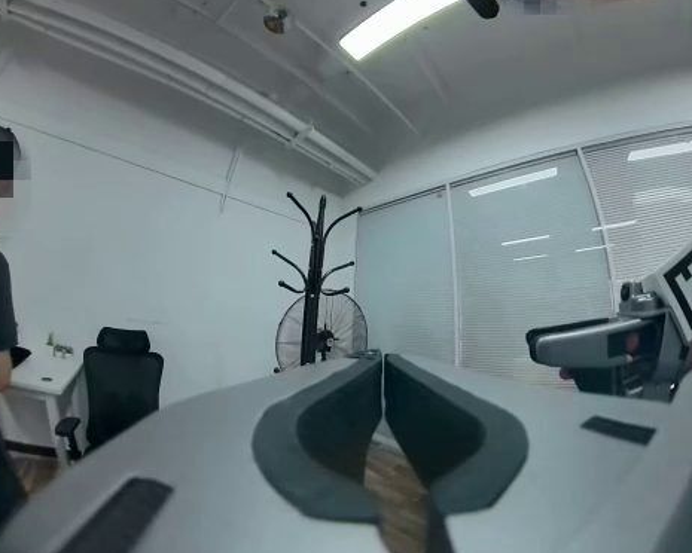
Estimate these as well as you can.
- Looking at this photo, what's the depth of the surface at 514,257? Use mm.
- Somewhere near 1283 mm.
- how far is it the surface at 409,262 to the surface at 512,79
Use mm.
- roughly 2079 mm
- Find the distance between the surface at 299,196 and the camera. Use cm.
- The camera is 230.9 cm from the surface at 299,196.
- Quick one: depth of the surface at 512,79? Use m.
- The surface at 512,79 sits about 1.264 m away.
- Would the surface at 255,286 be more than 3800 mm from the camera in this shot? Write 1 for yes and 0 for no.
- 0
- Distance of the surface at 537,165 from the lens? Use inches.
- I'd estimate 45.6 in.
